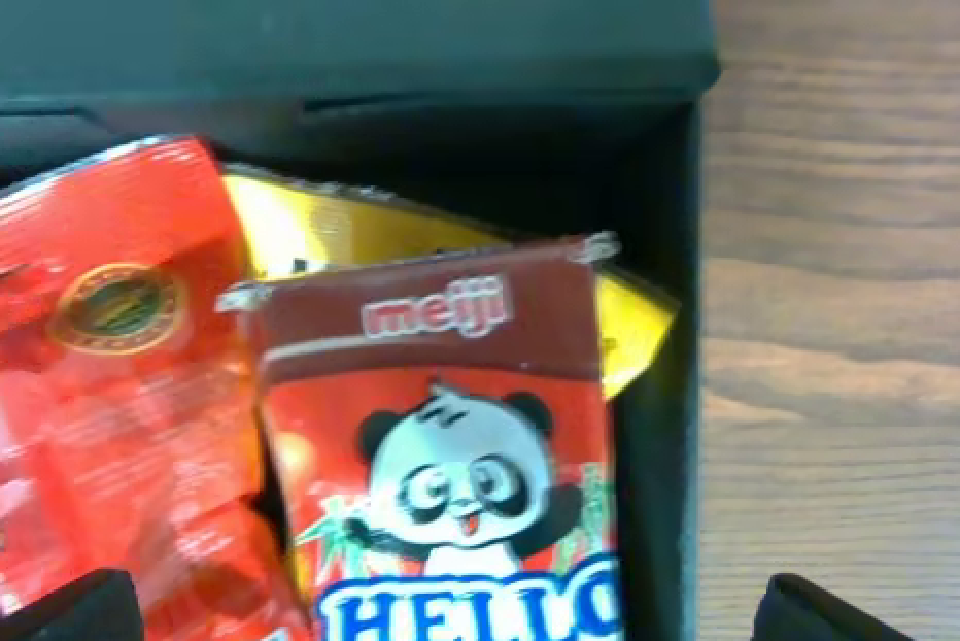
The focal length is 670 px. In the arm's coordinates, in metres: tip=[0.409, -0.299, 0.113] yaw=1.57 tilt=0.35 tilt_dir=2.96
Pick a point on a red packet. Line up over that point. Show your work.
Red packet: pixel (17, 388)
Where the gripper would land: (427, 539)
Gap right in the picture ≈ -0.083 m
Gap up in the picture ≈ 0.025 m
Picture right, in the arm's axes = (cos(yaw), sin(yaw)) = (cos(1.57), sin(1.57)) = (0.001, 1.000)
Picture up, in the arm's axes = (-sin(yaw), cos(yaw)) = (-1.000, 0.001)
Move = gap right × picture right + gap up × picture up = -0.083 × (0.001, 1.000) + 0.025 × (-1.000, 0.001) = (-0.025, -0.083) m
Goal = tip + move = (0.409, -0.299) + (-0.025, -0.083) = (0.384, -0.382) m
Length of the move = √((-0.025)² + (-0.083)²) = 0.087 m
Lined up to begin with (within 0.02 m)? 0.087 ≥ 0.02, so no
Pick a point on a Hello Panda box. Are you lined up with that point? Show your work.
Hello Panda box: pixel (433, 409)
Where the gripper would land: (427, 539)
Gap right in the picture ≈ 0.001 m
Gap up in the picture ≈ 0.024 m
Picture right, in the arm's axes = (cos(yaw), sin(yaw)) = (cos(1.57), sin(1.57)) = (0.001, 1.000)
Picture up, in the arm's axes = (-sin(yaw), cos(yaw)) = (-1.000, 0.001)
Move = gap right × picture right + gap up × picture up = 0.001 × (0.001, 1.000) + 0.024 × (-1.000, 0.001) = (-0.024, 0.001) m
Goal = tip + move = (0.409, -0.299) + (-0.024, 0.001) = (0.385, -0.298) m
Length of the move = √((-0.024)² + 0.001²) = 0.024 m
Lined up (within 0.02 m)? 0.024 ≥ 0.02, so no
